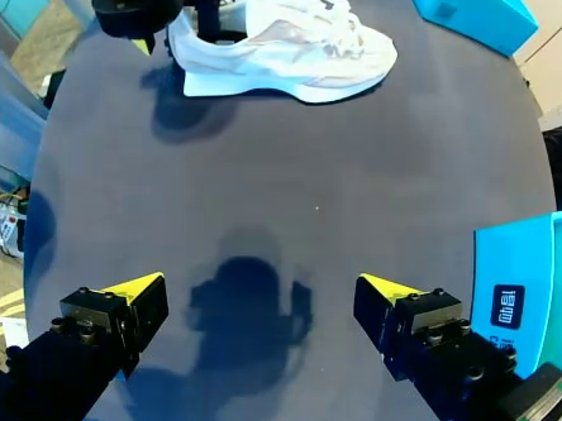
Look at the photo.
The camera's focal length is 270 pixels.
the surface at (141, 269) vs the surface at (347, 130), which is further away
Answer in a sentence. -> Given the surface at (141, 269) and the surface at (347, 130), the farther one from the lens is the surface at (347, 130).
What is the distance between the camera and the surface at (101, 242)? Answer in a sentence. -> The camera sees the surface at (101, 242) at a depth of 264 mm.
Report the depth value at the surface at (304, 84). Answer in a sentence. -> The depth of the surface at (304, 84) is 283 mm.
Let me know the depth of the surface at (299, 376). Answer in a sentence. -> The depth of the surface at (299, 376) is 266 mm.
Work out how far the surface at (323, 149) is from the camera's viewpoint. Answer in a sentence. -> In camera coordinates, the surface at (323, 149) has a depth of 306 mm.
